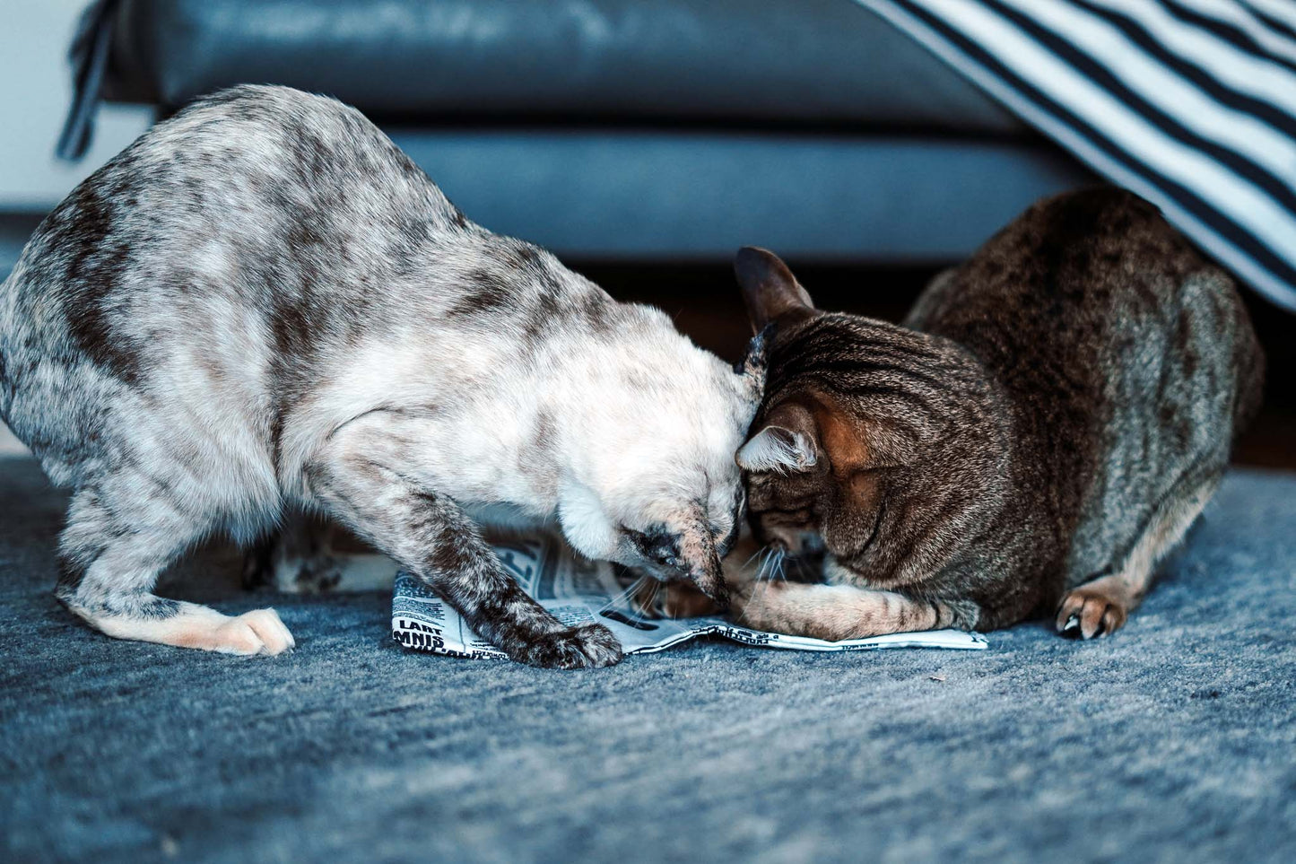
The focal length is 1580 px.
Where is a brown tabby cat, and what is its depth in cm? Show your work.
Location: (998, 430)
Endpoints: (734, 593), (1243, 309)
Apparent span = sqrt((1243 - 734)^2 + (593 - 309)^2) = 583 px
Actual span: about 31.2 cm
Depth = focal length * actual span / apparent span = 1580 * 31.2 / 583 = 84.6 cm
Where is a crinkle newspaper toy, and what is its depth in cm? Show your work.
Location: (599, 604)
Endpoints: (392, 598), (983, 645)
Apparent span = sqrt((983 - 392)^2 + (645 - 598)^2) = 593 px
Actual span: about 29.6 cm
Depth = focal length * actual span / apparent span = 1580 * 29.6 / 593 = 78.9 cm
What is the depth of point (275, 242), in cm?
77.5
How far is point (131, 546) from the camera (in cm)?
75.1
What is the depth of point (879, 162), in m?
1.117
